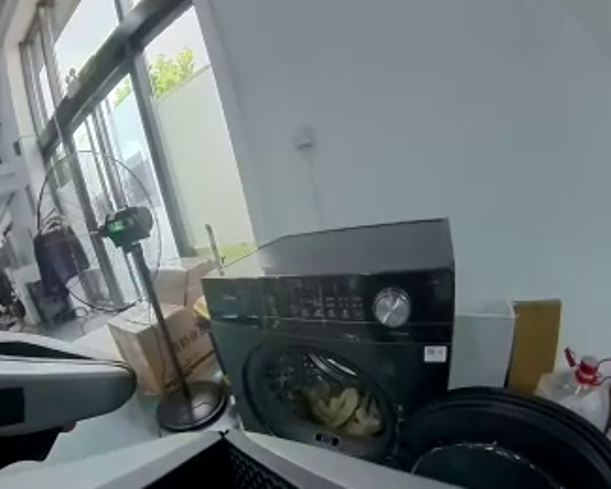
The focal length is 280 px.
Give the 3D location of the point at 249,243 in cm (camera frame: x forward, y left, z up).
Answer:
(178.4, 35.2, 1.1)

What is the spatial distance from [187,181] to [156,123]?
1.755ft

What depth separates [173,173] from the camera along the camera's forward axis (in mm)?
1960

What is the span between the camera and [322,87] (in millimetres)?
1145

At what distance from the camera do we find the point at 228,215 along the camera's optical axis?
71.20 inches

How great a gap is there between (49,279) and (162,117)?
2809 millimetres

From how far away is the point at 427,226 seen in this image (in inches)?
31.50

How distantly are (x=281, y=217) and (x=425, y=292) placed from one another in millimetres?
980

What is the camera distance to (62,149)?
2.499 meters

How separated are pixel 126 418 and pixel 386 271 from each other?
159.6 cm

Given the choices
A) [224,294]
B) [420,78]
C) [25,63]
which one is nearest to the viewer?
[224,294]

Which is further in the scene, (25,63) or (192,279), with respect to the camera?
(25,63)

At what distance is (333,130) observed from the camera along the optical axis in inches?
46.43

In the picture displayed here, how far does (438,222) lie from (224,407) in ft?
4.026

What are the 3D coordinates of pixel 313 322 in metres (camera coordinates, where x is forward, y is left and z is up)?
(0.570, -0.019, -0.157)

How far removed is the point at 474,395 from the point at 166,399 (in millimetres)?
1472

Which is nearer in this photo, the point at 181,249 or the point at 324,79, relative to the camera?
the point at 324,79

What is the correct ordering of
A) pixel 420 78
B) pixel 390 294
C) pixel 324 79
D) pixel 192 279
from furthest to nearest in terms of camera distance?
pixel 192 279 → pixel 324 79 → pixel 420 78 → pixel 390 294

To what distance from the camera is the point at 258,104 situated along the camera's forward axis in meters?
1.273

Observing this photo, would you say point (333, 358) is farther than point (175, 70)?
No

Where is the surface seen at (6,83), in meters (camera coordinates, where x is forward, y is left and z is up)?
(2.259, 3.642, 2.402)

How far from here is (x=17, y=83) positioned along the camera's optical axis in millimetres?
2337

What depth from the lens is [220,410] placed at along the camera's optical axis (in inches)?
46.71
